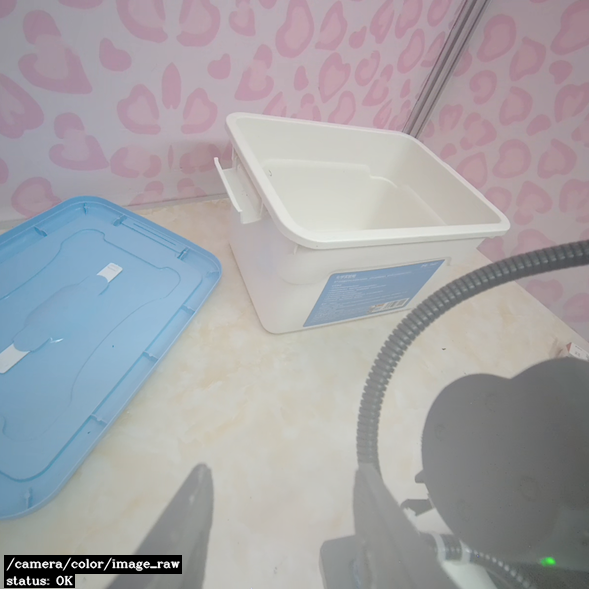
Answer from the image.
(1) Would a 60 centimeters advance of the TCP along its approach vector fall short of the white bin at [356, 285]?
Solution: No.
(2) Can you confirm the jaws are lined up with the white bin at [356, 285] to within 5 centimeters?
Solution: No.
